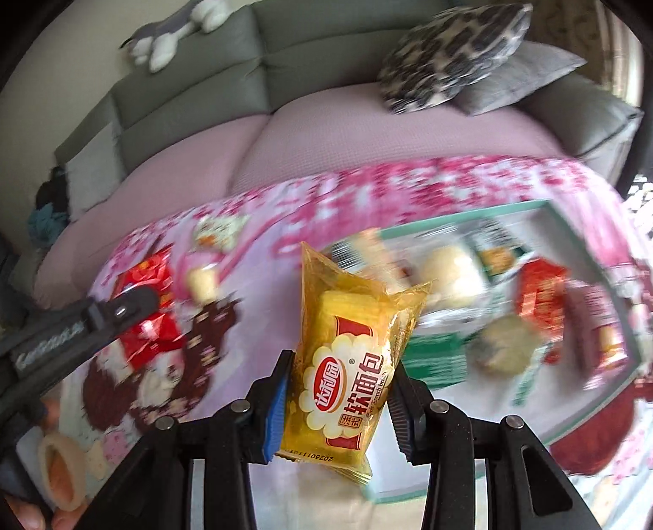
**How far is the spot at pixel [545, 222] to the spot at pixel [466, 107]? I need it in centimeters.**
32.5cm.

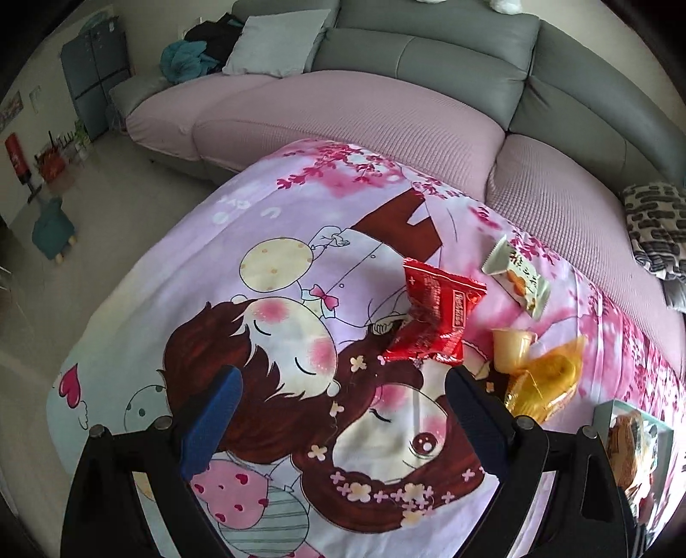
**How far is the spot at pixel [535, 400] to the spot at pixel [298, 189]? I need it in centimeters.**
30.8cm.

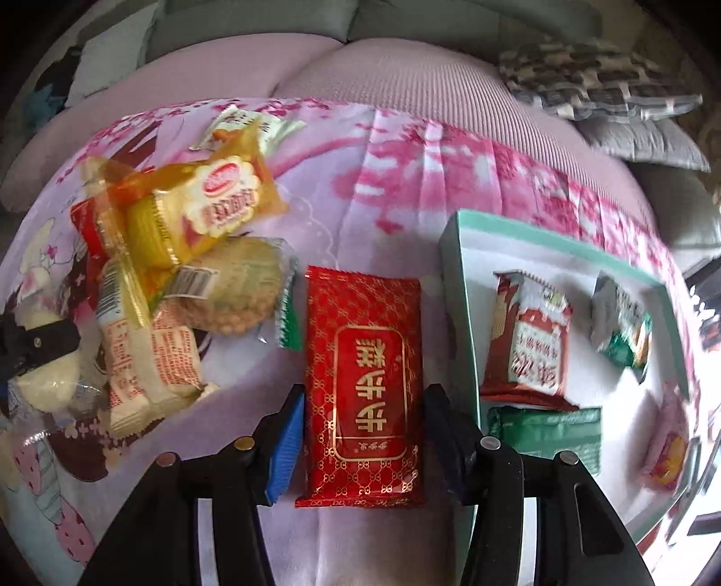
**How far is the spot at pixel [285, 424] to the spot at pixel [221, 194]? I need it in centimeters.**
9.1cm.

